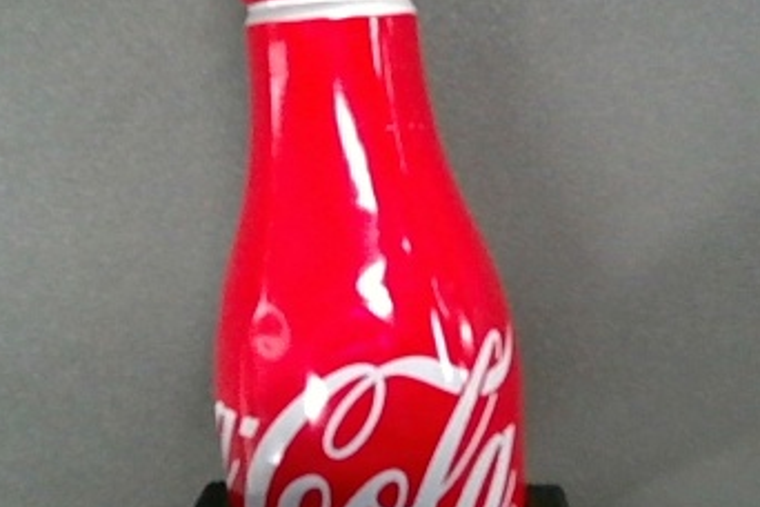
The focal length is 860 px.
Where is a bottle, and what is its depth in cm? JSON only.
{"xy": [365, 352], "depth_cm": 11.8}
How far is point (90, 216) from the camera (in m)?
0.165
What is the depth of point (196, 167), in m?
0.165
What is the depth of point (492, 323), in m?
0.128
